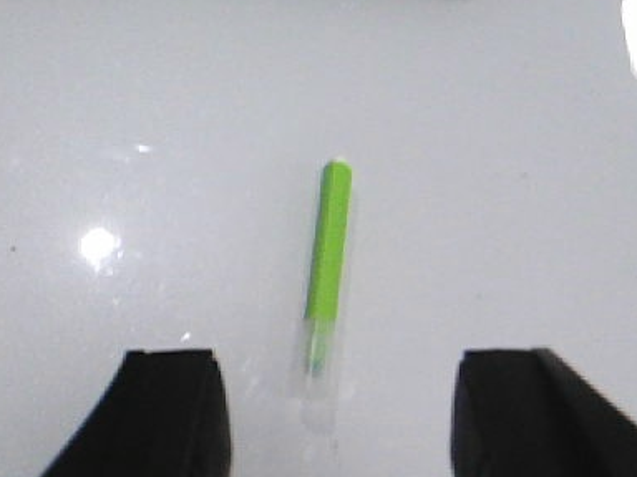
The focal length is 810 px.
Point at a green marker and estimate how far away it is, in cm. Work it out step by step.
Location: (322, 293)
Edges: (314, 377), (337, 161)
Apparent size = sqrt((337 - 314)^2 + (377 - 161)^2) = 217 px
Physical size ≈ 11.3 cm
Depth = focal length * physical size / apparent size = 810 * 11.3 / 217 = 42.2 cm
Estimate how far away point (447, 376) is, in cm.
37.9
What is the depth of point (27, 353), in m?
0.37
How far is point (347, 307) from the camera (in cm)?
39.6
